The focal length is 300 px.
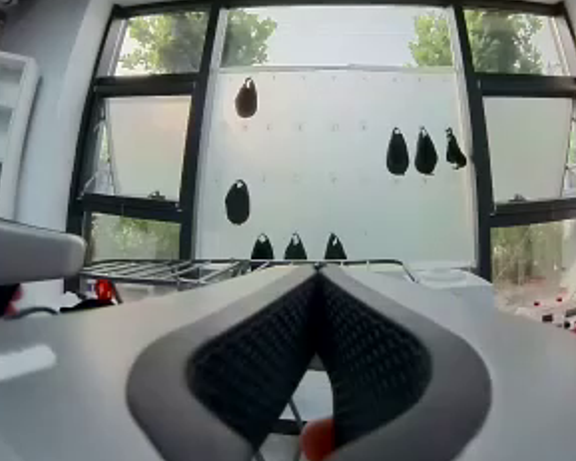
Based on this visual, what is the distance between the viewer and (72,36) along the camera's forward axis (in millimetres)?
1552

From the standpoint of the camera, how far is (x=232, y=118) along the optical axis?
175.7 cm

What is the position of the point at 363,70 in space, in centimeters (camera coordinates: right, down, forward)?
(45.6, -94.4, 158.7)

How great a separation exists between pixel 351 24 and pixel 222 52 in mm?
895

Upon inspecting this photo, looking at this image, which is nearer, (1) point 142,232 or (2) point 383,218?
(2) point 383,218

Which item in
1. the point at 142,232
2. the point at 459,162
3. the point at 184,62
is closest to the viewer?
the point at 459,162

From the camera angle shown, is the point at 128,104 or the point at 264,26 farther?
the point at 128,104

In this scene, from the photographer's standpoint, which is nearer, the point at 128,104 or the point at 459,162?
the point at 459,162

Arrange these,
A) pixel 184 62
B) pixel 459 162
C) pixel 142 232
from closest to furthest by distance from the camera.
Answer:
pixel 459 162 → pixel 184 62 → pixel 142 232

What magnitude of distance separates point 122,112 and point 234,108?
872mm

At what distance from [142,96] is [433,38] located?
2030mm

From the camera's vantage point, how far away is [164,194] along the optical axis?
1918 millimetres

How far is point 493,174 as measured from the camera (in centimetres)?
152.0

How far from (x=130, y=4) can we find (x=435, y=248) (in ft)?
8.996

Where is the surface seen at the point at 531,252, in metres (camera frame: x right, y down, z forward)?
(1.480, 0.244, 1.593)

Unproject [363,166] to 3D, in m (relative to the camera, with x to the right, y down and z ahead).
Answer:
(0.431, -0.349, 1.654)

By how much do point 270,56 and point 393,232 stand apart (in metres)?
1.323

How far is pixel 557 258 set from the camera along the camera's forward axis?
1.578 metres

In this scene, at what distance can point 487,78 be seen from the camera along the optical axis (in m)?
1.387

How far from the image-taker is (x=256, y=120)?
173.4 cm

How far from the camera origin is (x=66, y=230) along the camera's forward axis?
6.277 feet

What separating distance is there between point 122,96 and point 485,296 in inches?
93.52

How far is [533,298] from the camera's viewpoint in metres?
1.629
